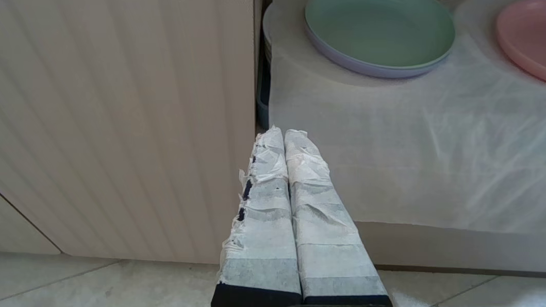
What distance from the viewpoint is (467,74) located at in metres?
0.424

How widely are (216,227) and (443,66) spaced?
1.316ft

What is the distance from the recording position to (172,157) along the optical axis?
0.406 meters

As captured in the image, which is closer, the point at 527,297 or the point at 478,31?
the point at 478,31

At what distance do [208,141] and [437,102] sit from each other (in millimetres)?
269

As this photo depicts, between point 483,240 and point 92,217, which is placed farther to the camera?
point 483,240

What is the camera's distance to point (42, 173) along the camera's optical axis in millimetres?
436

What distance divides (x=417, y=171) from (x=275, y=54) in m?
0.231

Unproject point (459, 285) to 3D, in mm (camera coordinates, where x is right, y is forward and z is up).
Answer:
(400, 734, -285)

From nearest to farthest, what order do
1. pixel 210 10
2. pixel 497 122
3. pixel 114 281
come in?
pixel 210 10 < pixel 497 122 < pixel 114 281

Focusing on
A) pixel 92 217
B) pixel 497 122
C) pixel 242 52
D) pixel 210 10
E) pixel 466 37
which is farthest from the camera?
pixel 92 217

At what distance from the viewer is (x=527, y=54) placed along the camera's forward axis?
44.7 cm

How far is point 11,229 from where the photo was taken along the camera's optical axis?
1.887ft

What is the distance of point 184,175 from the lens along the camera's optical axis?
435mm

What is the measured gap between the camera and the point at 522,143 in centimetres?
41.3

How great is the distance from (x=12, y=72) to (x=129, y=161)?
0.152 meters

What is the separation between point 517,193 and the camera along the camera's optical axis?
1.504ft

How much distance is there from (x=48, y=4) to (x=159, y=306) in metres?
0.605

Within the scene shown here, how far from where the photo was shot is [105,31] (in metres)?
0.276

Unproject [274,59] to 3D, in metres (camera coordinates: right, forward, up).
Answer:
(0.001, 0.410, 0.114)

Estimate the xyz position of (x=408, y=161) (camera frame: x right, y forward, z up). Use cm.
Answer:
(16.6, 42.4, -1.0)

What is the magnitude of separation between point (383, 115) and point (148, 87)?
0.852ft
